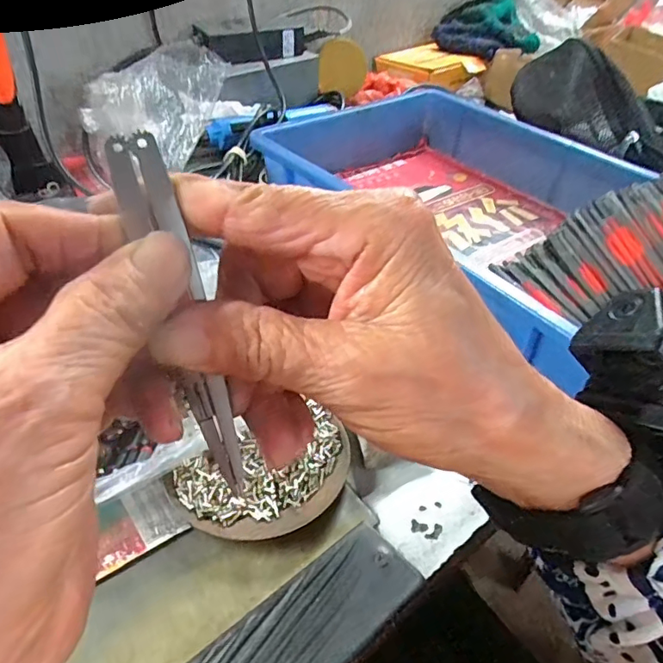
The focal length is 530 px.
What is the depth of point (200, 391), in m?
0.147
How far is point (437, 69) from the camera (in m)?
0.849
